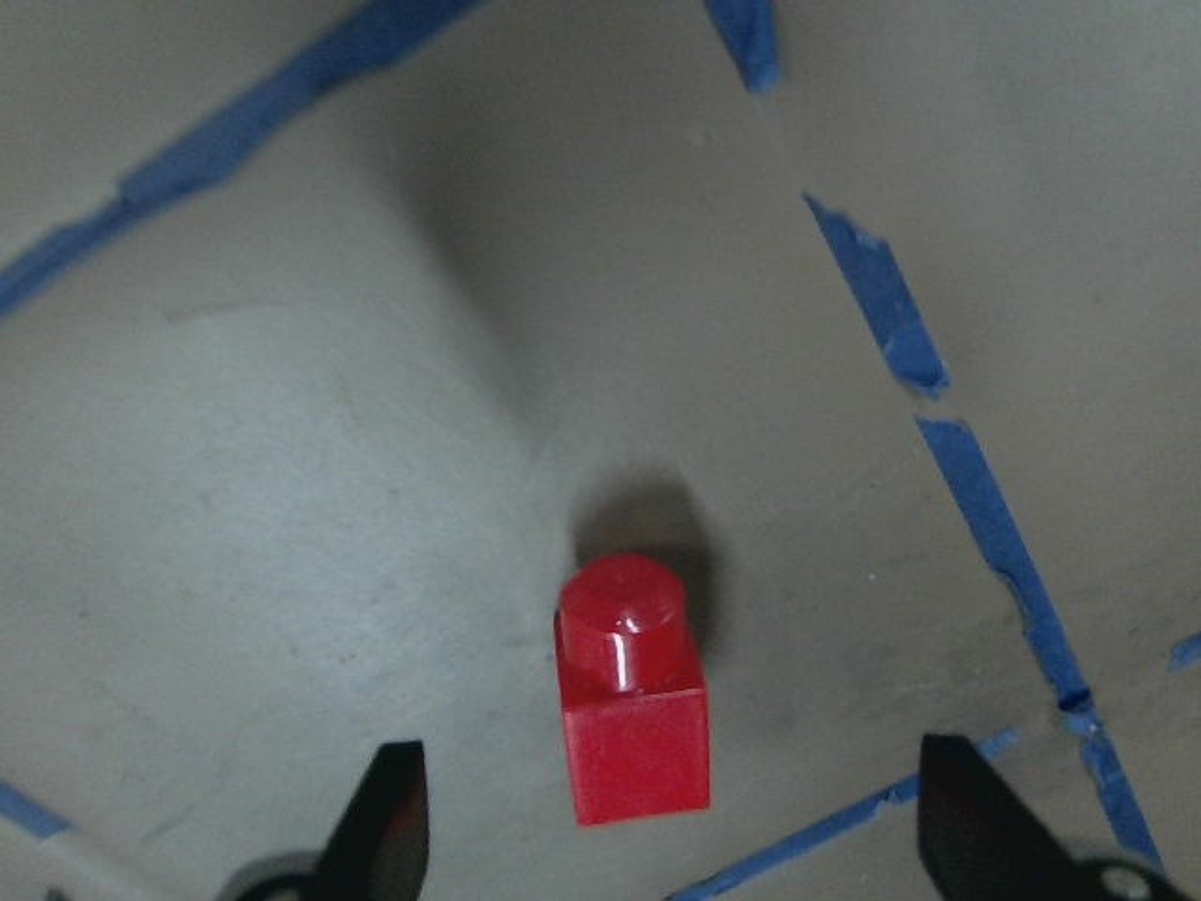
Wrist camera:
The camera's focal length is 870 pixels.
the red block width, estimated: 3.0 cm.
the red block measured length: 6.0 cm.
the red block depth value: 18.5 cm.
